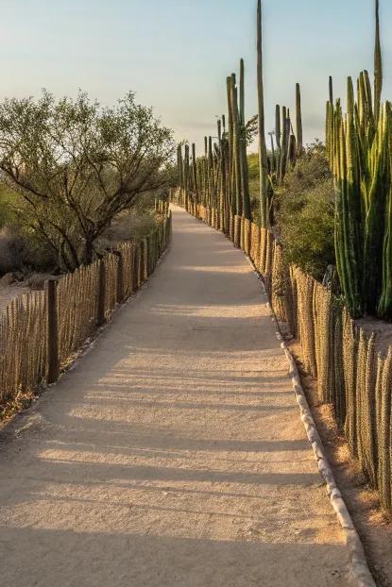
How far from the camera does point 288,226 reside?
16.5m

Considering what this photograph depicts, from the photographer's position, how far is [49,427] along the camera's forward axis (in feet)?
28.1

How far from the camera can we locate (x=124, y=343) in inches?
503

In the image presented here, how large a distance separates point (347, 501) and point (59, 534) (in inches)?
78.8

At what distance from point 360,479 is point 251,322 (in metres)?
7.47

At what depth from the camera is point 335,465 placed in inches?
293

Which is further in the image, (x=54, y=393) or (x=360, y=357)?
(x=54, y=393)

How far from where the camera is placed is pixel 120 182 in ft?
61.4

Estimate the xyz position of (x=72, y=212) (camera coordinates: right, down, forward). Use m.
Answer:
(-2.51, -1.66, 18.71)

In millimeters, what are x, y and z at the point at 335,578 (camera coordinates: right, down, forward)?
(773, 1541, 5381)

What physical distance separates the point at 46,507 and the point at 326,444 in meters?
2.58

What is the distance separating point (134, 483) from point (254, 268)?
16.2m

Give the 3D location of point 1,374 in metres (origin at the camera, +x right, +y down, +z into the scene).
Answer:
(-1.79, 0.72, 8.76)

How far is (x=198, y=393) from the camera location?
983 cm

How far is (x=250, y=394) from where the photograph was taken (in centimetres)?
976

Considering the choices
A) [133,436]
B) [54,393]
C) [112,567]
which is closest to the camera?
[112,567]

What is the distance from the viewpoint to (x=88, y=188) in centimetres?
1841

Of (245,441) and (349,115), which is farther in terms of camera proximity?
(349,115)

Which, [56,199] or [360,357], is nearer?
[360,357]

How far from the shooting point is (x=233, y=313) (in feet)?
50.6

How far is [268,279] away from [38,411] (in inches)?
341

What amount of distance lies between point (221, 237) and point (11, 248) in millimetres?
16970

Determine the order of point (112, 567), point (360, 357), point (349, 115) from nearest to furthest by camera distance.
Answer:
point (112, 567), point (360, 357), point (349, 115)
